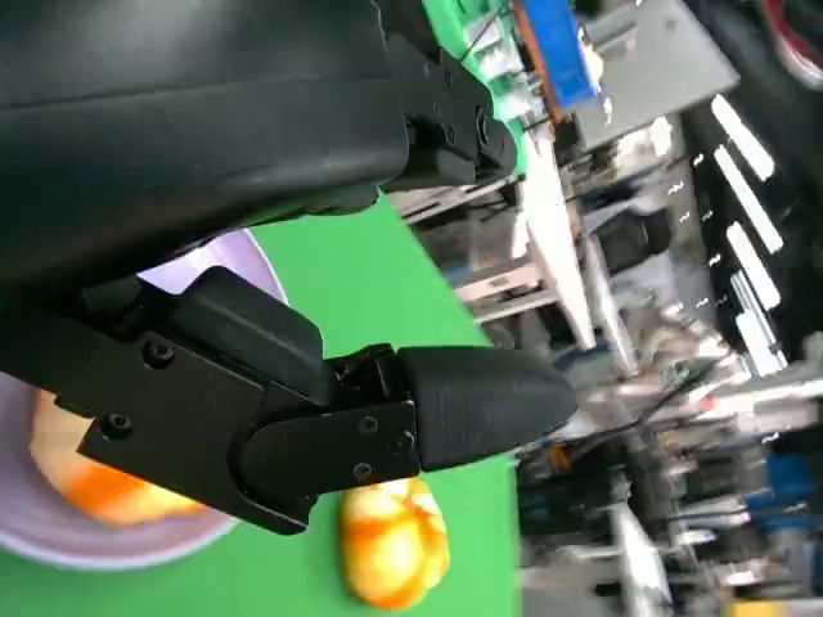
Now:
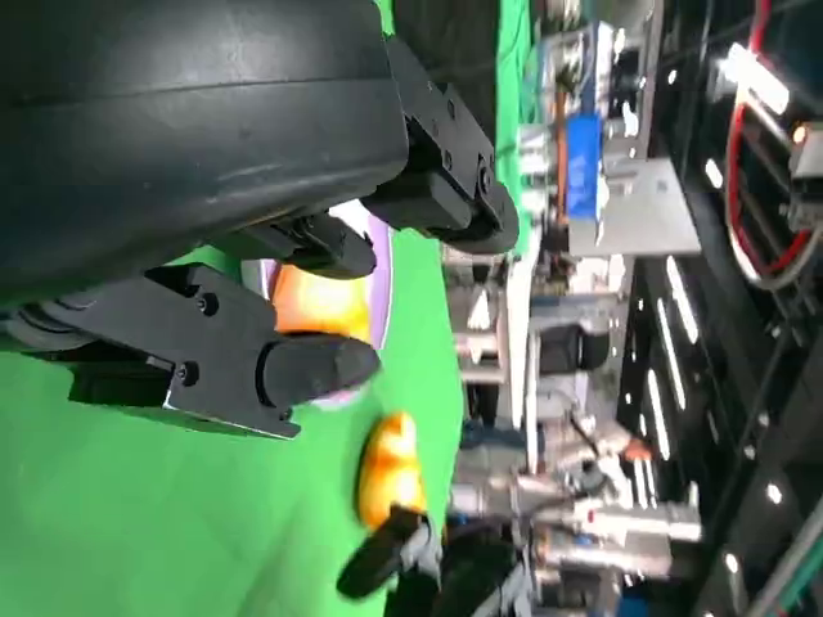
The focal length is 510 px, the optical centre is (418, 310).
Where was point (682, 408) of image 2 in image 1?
[776, 250]
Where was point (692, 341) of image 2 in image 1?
[764, 177]
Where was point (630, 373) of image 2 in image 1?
[710, 234]
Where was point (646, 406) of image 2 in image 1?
[735, 263]
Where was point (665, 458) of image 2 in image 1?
[777, 305]
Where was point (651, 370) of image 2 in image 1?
[733, 223]
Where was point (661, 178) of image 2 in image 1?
[666, 15]
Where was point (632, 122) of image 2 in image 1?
out of view
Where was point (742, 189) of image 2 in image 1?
out of view
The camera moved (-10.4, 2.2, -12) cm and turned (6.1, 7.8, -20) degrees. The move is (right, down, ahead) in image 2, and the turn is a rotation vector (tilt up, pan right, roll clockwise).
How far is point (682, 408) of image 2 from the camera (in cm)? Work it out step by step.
In image 1: (776, 250)
Lens distortion: small
Without the rotation = (776, 250) rotated by (-6.1, -7.8, 20) degrees = (674, 411)
Parallax in x = 674 − 682 = -8 px, too small to triangulate
Depth by eye ≈ 572.2 cm
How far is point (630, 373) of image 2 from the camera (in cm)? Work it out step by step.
In image 1: (710, 234)
Lens distortion: small
Without the rotation = (710, 234) rotated by (-6.1, -7.8, 20) degrees = (624, 377)
Parallax in x = 624 − 630 = -6 px, too small to triangulate
Depth by eye ≈ 588.0 cm
